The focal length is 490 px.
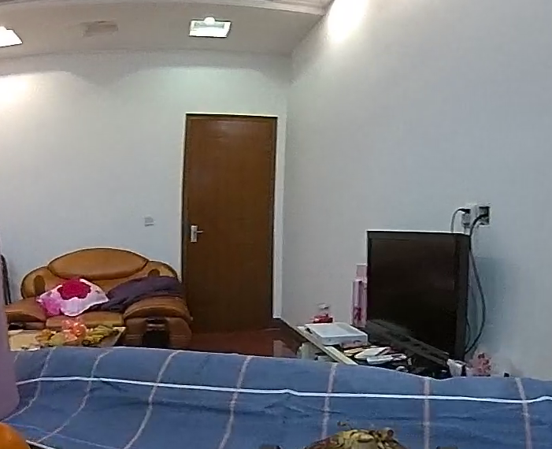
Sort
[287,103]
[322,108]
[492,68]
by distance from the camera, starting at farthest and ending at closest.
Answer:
[287,103] > [322,108] > [492,68]

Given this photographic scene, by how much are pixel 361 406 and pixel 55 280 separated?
148.48 inches

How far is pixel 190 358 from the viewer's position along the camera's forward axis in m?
0.490

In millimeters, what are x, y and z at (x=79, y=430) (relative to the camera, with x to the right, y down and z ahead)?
(-205, 193, 427)

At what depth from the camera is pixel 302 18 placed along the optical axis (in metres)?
3.901

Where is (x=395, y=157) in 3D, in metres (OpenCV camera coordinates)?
(0.593, -0.355, 2.402)

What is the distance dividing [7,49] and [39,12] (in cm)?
84.0

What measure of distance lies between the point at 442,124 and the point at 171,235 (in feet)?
9.832

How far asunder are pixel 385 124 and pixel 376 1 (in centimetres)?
87.5

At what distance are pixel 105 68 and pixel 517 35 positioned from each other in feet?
12.765

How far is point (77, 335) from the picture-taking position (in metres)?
2.052

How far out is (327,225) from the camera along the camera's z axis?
3.361 meters

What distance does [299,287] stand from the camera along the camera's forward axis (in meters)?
4.019

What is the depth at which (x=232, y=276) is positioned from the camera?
4552 mm

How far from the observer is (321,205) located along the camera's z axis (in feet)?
11.491

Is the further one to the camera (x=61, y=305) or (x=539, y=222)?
(x=61, y=305)

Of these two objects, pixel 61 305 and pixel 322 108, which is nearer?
pixel 61 305

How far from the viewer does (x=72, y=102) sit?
4.264 m

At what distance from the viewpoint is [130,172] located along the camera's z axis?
4.354 m

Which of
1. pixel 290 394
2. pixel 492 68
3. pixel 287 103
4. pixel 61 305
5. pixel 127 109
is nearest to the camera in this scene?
pixel 290 394

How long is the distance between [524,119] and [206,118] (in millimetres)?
3500

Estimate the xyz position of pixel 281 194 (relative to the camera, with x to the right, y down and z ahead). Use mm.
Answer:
(49, -286, 4690)

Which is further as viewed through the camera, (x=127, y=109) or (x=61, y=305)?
(x=127, y=109)
